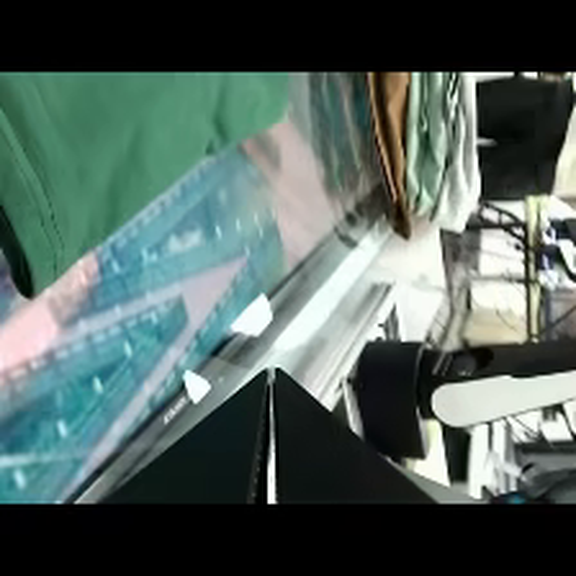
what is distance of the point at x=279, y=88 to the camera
It's roughly 56.0 cm from the lens.
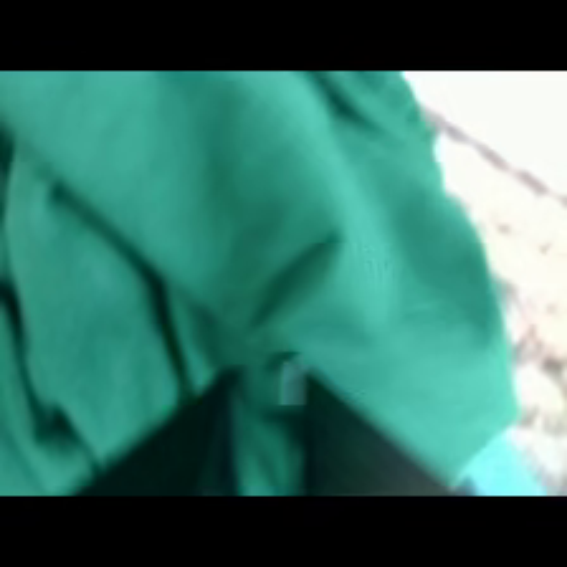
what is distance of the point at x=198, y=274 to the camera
It's roughly 18.1 cm from the lens.
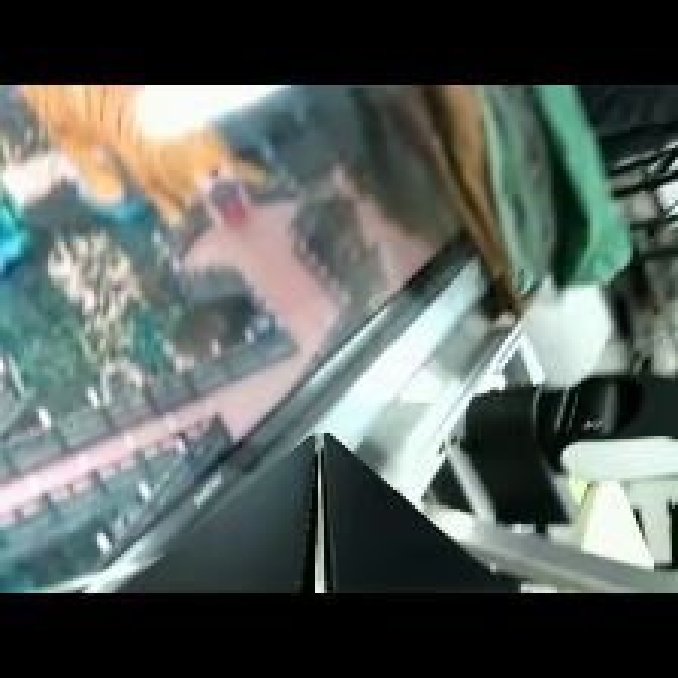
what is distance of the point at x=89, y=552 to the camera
It's roughly 40.8 cm from the lens.
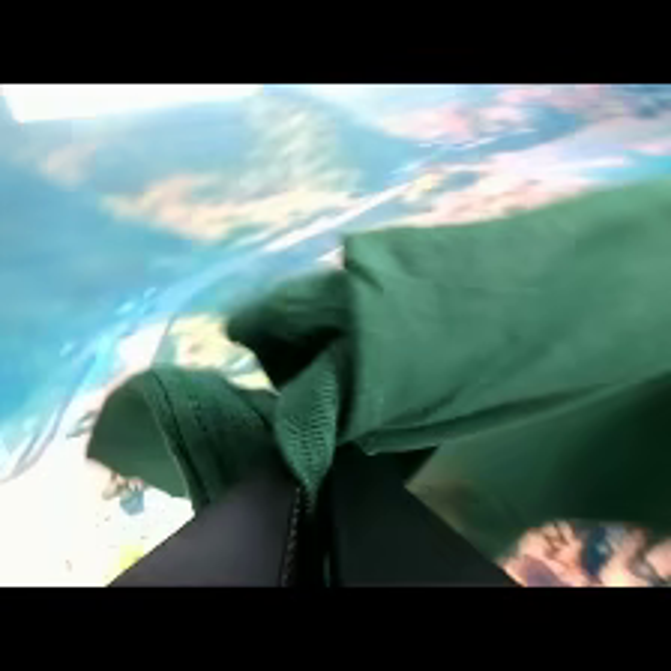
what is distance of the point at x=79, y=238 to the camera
It's roughly 56.3 cm from the lens.
